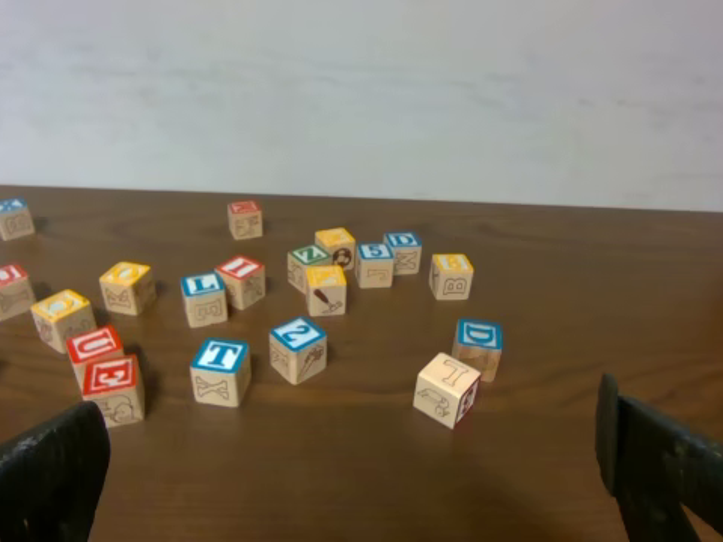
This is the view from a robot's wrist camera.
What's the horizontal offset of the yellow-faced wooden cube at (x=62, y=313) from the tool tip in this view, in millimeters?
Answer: left 204
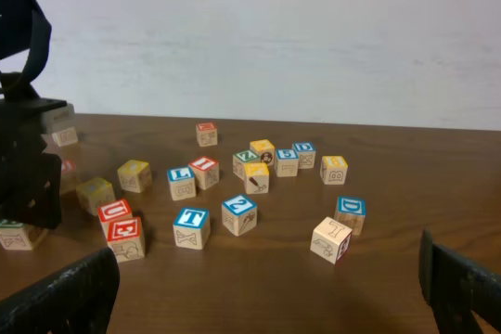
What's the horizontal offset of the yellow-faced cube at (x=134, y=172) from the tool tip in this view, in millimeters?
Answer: left 171
